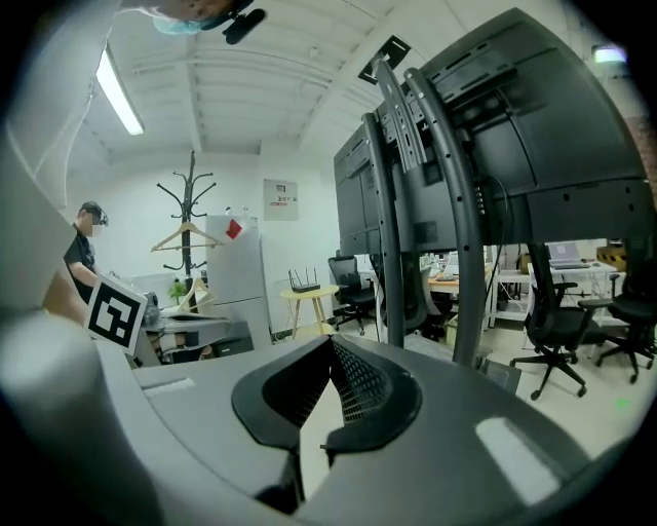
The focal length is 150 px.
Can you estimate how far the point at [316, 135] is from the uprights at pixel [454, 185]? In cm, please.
Approximately 253 centimeters.

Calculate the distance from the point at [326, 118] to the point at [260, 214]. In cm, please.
Approximately 149 centimeters.

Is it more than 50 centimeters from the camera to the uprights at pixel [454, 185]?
No.

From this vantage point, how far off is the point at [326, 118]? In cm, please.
Approximately 154 centimeters.

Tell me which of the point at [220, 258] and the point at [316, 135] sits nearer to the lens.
The point at [220, 258].

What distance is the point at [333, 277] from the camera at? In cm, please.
Approximately 234 centimeters.

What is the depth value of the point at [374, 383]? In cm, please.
Approximately 6 centimeters.

